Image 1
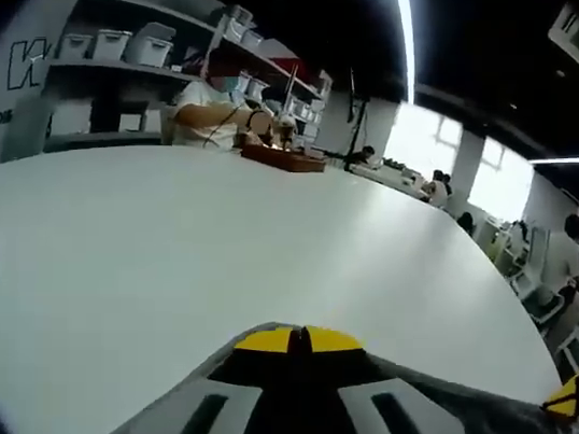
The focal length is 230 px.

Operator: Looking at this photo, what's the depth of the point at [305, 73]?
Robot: Roughly 379.4 cm.
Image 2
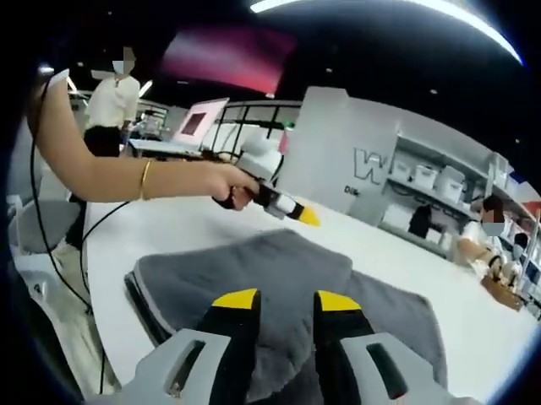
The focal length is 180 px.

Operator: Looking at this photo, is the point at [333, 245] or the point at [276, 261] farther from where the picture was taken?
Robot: The point at [333, 245] lies farther out.
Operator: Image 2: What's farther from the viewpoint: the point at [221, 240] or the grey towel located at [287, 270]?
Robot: the point at [221, 240]
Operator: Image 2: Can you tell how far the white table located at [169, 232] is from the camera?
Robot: Close to 27.1 cm.
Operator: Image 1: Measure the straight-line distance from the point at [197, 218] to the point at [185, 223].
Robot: Approximately 2.4 cm.
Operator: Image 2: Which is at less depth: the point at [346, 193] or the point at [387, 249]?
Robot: The point at [387, 249], by the look of it.
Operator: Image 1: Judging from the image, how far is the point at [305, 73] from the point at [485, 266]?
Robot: approx 446.6 cm
